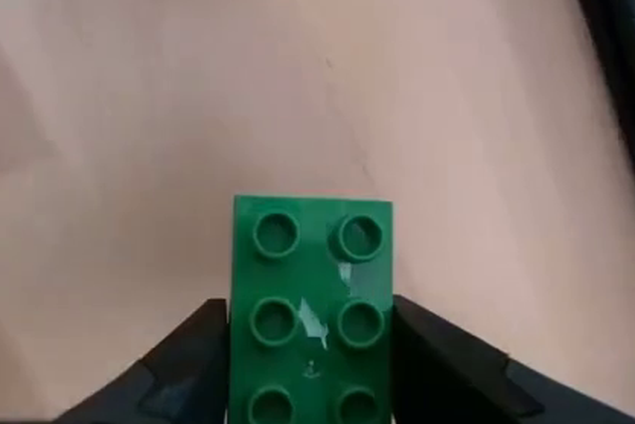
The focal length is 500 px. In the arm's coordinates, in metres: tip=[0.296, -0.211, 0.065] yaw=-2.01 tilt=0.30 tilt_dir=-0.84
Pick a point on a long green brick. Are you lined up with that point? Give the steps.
Long green brick: at (309, 350)
Going straight down, the gripper lands at: (299, 328)
Offset right in the picture ≈ -0.001 m
Offset up in the picture ≈ 0.000 m
Picture right, in the arm's axes = (cos(yaw), sin(yaw)) = (cos(-2.01), sin(-2.01)) = (-0.425, -0.905)
Picture up, in the arm's axes = (-sin(yaw), cos(yaw)) = (0.905, -0.425)
Move = offset right × picture right + offset up × picture up = -0.001 × (-0.425, -0.905) + 0.000 × (0.905, -0.425) = (0.000, 0.001) m
Target = tip + move = (0.296, -0.211) + (0.000, 0.001) = (0.296, -0.210) m
Length of the move = √(0.000² + 0.001²) = 0.001 m
Lined up (within 0.02 m)? 0.001 < 0.02, so yes
